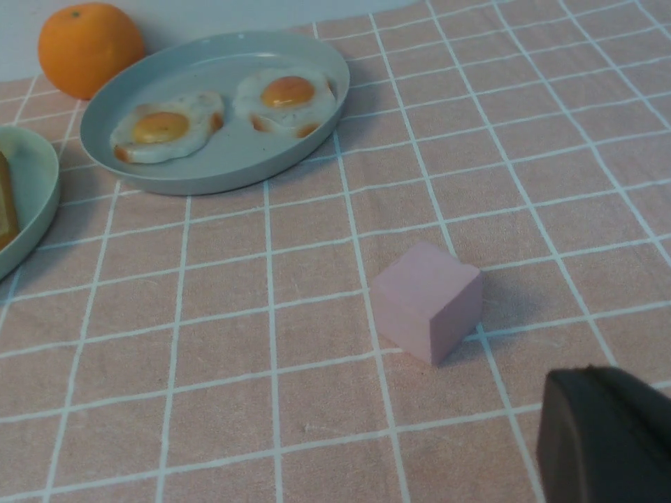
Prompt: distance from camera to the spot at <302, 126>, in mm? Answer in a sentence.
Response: The camera is separated from the spot at <302, 126> by 419 mm.

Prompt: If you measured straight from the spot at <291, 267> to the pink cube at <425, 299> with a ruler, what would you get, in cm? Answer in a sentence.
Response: The real-world distance between the spot at <291, 267> and the pink cube at <425, 299> is approximately 9.8 cm.

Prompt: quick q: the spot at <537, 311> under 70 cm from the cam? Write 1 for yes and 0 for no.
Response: 1

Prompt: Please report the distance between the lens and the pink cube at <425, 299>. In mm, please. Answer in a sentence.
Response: Relative to the camera, the pink cube at <425, 299> sits at a depth of 258 mm.

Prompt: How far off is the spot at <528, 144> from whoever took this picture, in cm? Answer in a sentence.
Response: From the viewpoint of this photo, the spot at <528, 144> is 38.0 cm away.

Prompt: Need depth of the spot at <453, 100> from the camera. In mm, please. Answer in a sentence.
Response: The camera is separated from the spot at <453, 100> by 428 mm.

